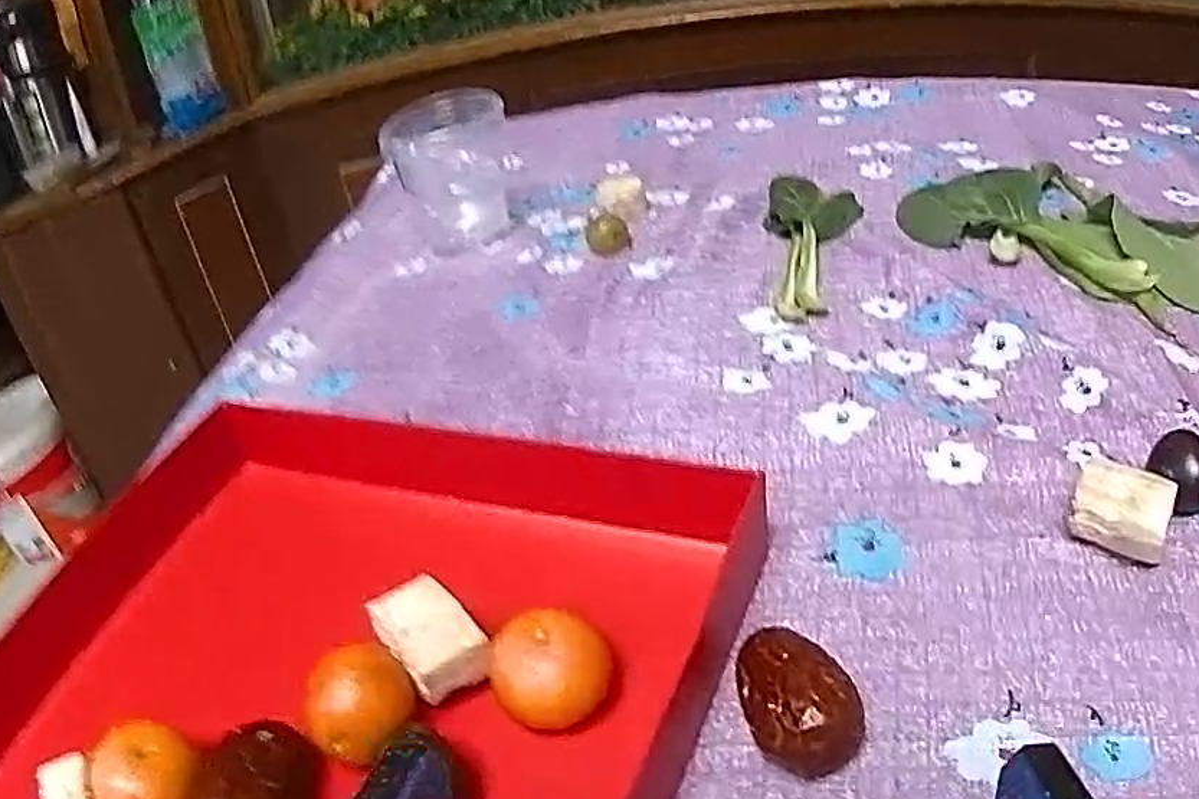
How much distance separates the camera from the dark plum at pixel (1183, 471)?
270mm
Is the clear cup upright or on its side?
The clear cup is standing upright.
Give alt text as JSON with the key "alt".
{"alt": "Fruit and pale chunks in a red tray on a flowered purple tablecloth, with leafy greens and a clear cup nearby"}
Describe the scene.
A table with a purple flowered cloth holds a red tray containing orange fruits, pale chunks and a dark reddish-brown item. Leafy greens, a clear plastic cup and a few other small foods lie on the cloth. Dark wooden furniture stands behind the table.
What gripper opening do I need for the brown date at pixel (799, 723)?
28mm
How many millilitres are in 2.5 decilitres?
There are 250 millilitres in 2.5 decilitres.
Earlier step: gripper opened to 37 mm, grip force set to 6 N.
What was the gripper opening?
37 mm
